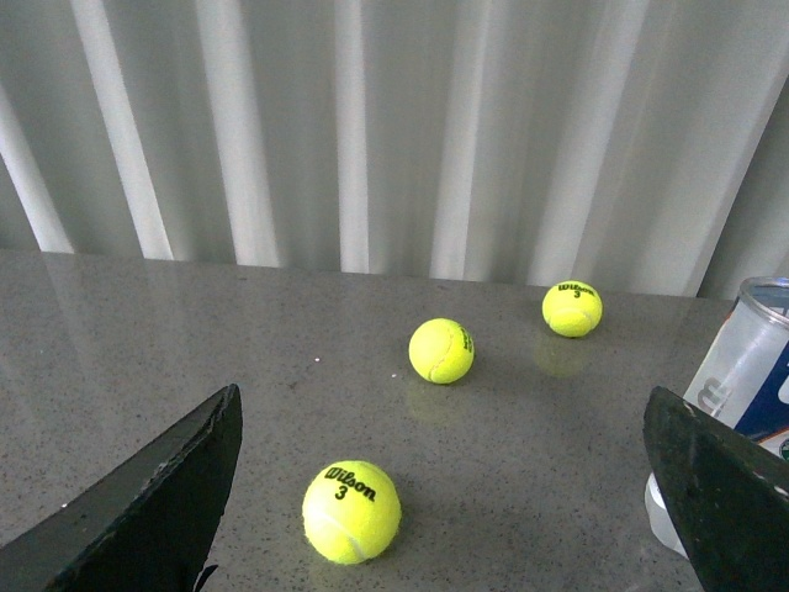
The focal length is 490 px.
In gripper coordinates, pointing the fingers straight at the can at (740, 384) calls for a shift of 8 inches to the right and 5 inches down.
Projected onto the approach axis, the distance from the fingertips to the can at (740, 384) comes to 6 inches.
